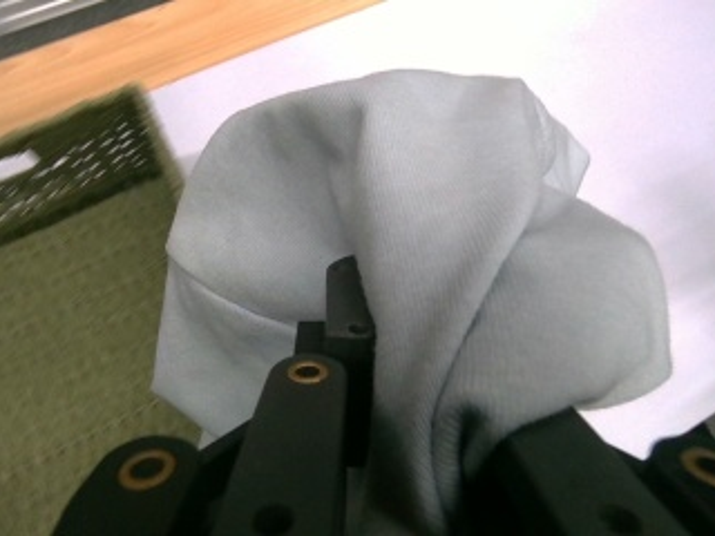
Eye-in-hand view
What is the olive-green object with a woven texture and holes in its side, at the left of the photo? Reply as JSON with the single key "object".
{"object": "basket"}
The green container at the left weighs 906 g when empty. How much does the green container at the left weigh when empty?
The green container weighs 906 g when empty.
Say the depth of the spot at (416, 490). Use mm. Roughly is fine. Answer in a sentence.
The range from the camera to the spot at (416, 490) is 72 millimeters.
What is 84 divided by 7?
84 divided by 7 is 12.
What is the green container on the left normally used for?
It is normally used for storing or carrying household items.
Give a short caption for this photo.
Gripper holding up soft grey fabric
